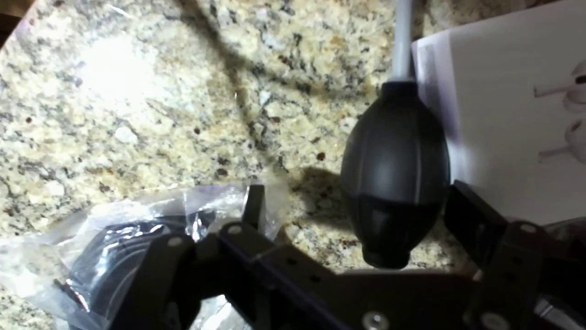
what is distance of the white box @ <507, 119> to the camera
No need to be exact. 151 mm
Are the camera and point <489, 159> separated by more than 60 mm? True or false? true
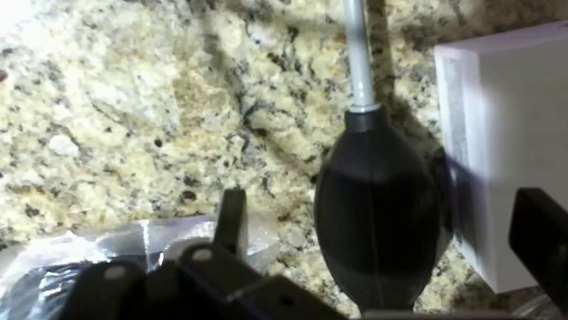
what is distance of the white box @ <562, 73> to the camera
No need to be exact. 176 mm
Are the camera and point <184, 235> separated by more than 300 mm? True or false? false
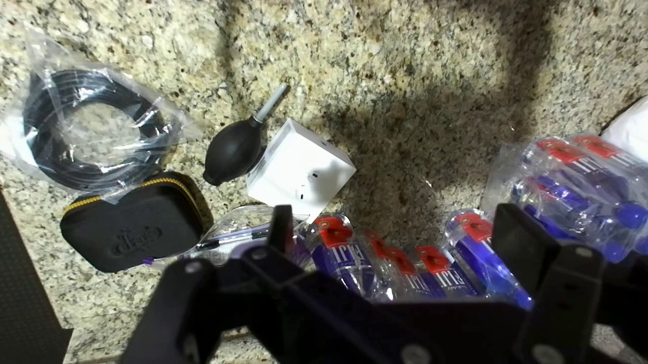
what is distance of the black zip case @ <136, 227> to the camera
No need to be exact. 421 mm
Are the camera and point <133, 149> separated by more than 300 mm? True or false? true
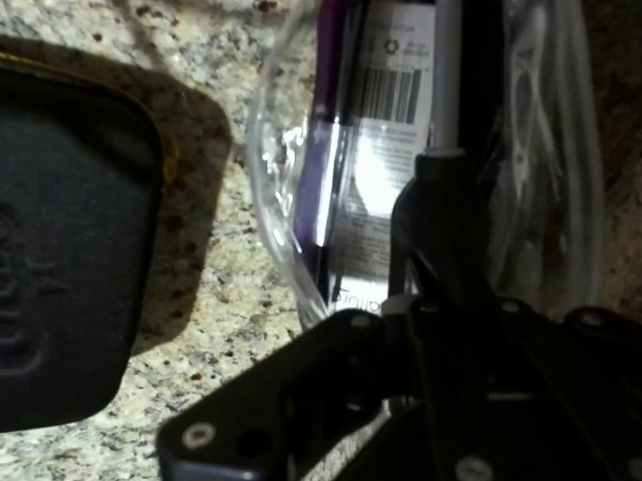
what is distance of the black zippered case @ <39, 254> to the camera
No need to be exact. 170 mm
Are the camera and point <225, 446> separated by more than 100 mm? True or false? false
